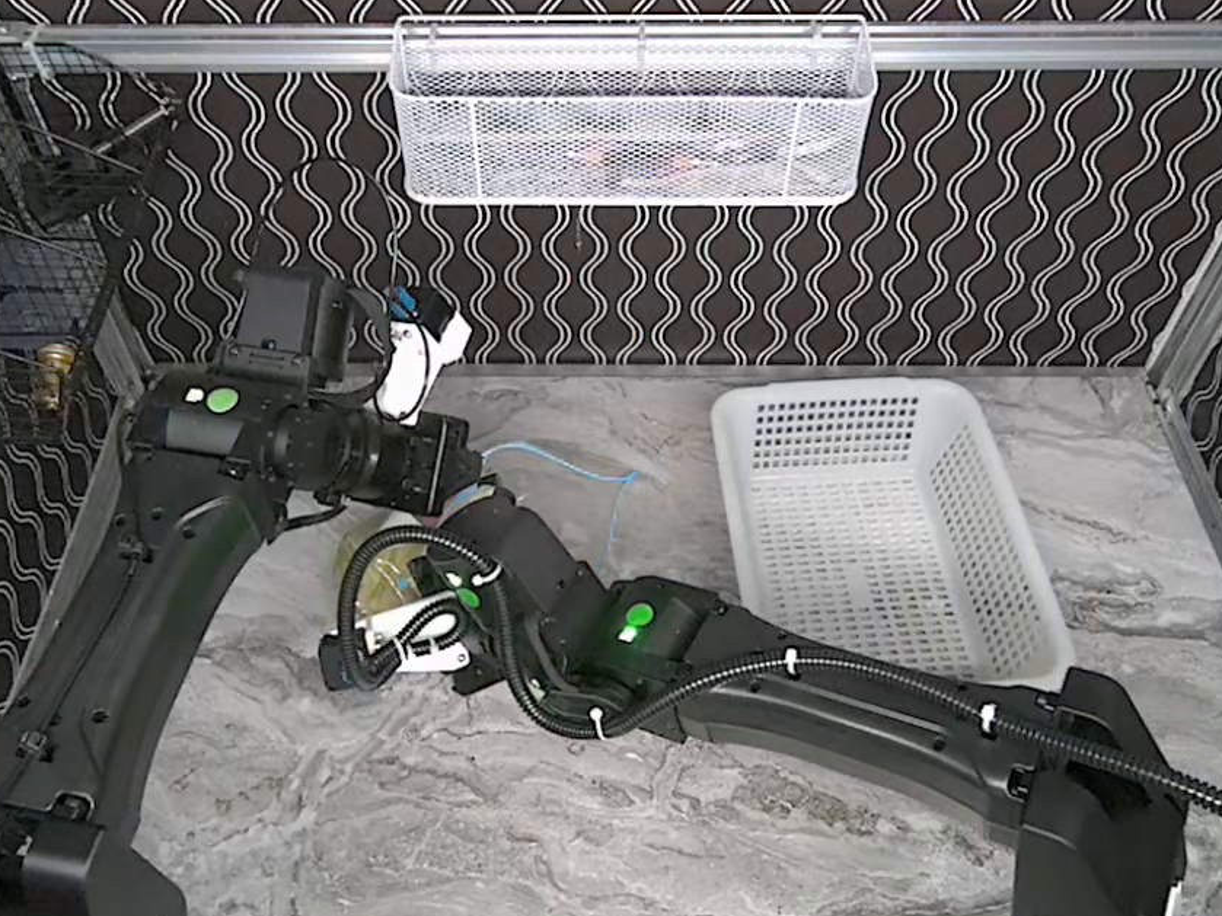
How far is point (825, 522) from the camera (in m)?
1.095
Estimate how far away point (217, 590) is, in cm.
53.2
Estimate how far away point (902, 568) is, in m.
1.060
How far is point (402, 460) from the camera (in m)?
0.691
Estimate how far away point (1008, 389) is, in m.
1.219
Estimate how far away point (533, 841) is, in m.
0.894
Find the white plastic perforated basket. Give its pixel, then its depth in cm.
(877, 520), 109.6 cm
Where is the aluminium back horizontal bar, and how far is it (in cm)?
(3, 42), 92.5 cm
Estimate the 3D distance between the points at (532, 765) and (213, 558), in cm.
48.2
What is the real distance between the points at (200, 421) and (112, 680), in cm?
14.0
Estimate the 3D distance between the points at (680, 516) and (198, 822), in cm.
52.7
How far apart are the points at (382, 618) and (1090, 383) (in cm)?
88.4
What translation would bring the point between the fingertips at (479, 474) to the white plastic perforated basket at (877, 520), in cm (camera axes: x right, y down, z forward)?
36.9, 4.3, 30.2
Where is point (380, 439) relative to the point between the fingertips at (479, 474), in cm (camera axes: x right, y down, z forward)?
-4.9, -2.0, -11.7
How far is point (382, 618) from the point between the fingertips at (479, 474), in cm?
14.3
